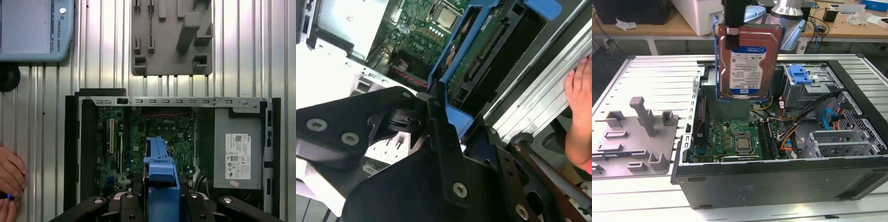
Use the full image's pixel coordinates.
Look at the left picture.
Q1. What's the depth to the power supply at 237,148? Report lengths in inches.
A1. 12 in

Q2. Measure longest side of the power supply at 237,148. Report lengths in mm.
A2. 120 mm

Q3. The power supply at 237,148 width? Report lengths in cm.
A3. 8 cm

